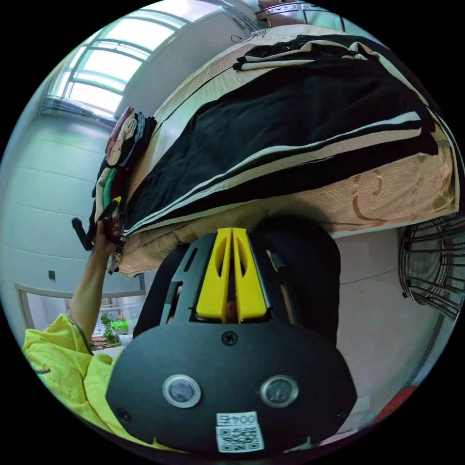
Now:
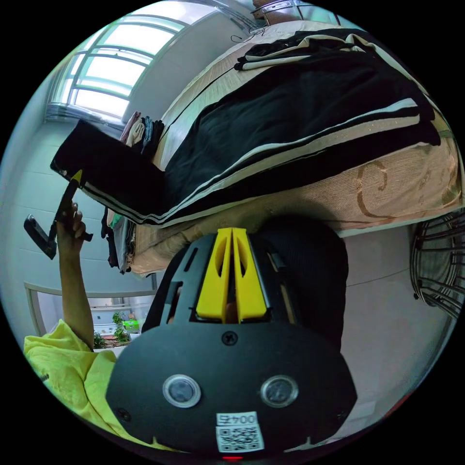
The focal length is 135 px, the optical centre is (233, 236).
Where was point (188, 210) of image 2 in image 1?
[184, 210]
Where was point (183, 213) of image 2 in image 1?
[179, 213]
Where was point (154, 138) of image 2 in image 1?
[145, 134]
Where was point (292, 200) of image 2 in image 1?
[291, 202]
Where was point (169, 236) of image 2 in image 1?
[160, 236]
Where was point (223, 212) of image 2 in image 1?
[220, 212]
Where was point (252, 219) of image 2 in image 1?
[248, 220]
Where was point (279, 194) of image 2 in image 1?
[278, 196]
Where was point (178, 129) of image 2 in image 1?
[171, 126]
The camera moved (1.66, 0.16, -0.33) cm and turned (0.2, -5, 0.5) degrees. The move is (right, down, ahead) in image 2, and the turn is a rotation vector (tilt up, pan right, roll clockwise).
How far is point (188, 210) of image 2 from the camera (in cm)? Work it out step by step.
Same point in image 1: (184, 210)
Lens distortion: small
Corrected for the turn = (184, 210) rotated by (-0.2, 5, -0.5) degrees = (197, 212)
Shift in x = 197 - 188 = 9 px, too small to triangulate
Estimated depth: about 28.9 cm
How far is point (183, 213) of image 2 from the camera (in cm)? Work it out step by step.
Same point in image 1: (179, 213)
Lens distortion: small
Corrected for the turn = (179, 213) rotated by (-0.2, 5, -0.5) degrees = (192, 215)
Shift in x = 192 - 183 = 9 px, too small to triangulate
Estimated depth: about 30.4 cm
